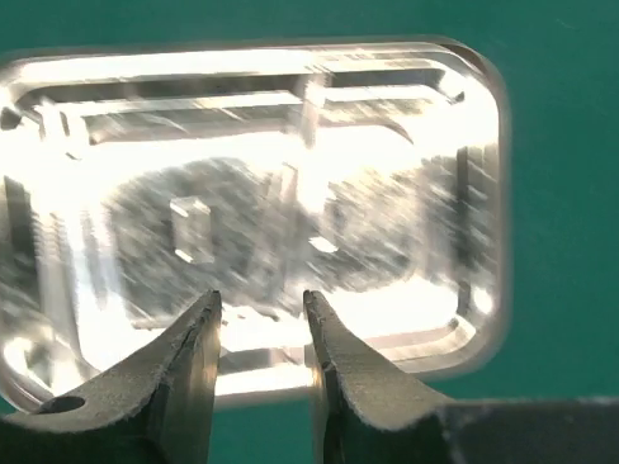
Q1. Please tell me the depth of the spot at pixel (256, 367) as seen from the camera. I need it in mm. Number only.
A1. 244

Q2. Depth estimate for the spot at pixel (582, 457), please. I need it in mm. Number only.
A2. 33

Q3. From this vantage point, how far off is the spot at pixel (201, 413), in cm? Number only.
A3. 10.7

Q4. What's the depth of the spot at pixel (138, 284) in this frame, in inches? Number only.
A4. 9.1

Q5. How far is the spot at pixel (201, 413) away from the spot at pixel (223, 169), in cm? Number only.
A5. 14.3

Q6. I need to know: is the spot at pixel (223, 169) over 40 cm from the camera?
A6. no

